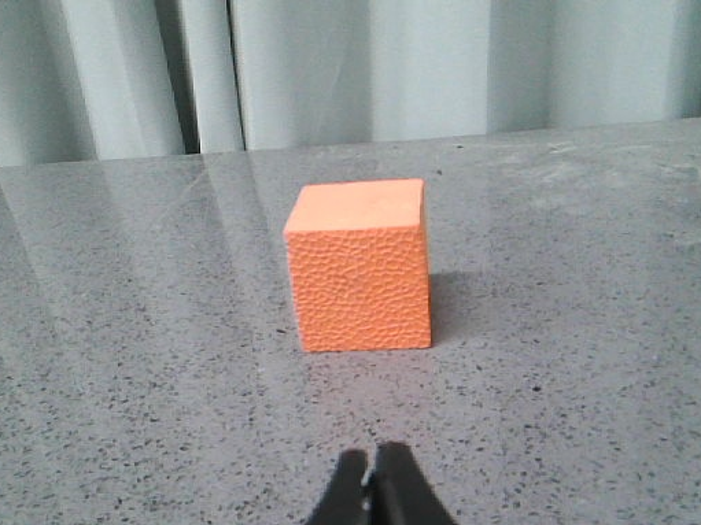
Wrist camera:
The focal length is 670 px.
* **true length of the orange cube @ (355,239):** 8.2cm
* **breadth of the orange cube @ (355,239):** 5.8cm
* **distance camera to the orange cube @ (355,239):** 27.8cm
